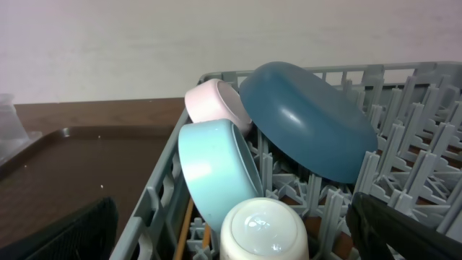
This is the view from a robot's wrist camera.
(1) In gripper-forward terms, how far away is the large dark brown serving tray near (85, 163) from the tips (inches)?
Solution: 10.8 inches
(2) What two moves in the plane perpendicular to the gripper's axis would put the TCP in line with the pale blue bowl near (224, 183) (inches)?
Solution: 0.2 inches to the left and 2.0 inches down
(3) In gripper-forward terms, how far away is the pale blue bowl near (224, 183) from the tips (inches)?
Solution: 3.4 inches
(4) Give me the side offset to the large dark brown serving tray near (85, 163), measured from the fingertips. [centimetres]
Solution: 25.4 centimetres to the left
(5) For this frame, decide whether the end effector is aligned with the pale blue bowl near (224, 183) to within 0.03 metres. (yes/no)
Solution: no
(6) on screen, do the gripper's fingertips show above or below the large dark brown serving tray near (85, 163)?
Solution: below
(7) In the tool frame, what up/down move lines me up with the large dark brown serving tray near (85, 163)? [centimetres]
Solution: 15.4 centimetres down
